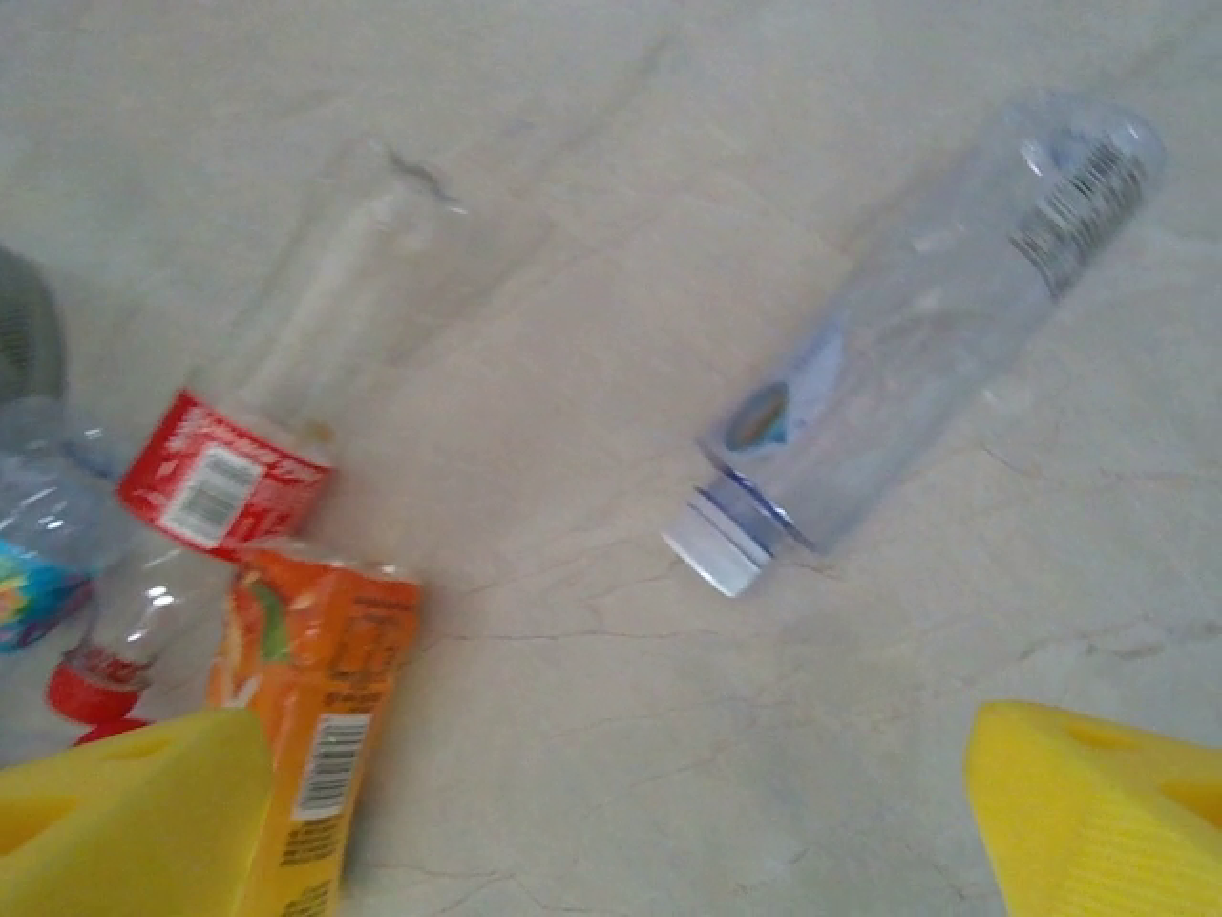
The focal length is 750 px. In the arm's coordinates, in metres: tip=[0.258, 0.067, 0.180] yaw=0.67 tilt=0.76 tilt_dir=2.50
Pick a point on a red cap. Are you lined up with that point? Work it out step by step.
Red cap: pixel (83, 698)
Spot straight below the gripper: (738, 697)
Error right in the image ≈ -0.232 m
Error up in the image ≈ 0.002 m
Image right, in the arm's axes = (cos(yaw), sin(yaw)) = (cos(0.67), sin(0.67)) = (0.784, 0.621)
Image up, in the arm's axes = (-sin(yaw), cos(yaw)) = (-0.621, 0.784)
Move = error right × image right + error up × image up = -0.232 × (0.784, 0.621) + 0.002 × (-0.621, 0.784) = (-0.183, -0.143) m
New position = tip + move = (0.258, 0.067) + (-0.183, -0.143) = (0.075, -0.076) m
Distance to move = √((-0.183)² + (-0.143)²) = 0.232 m
Lined up (within 0.02 m)? 0.232 ≥ 0.02, so no
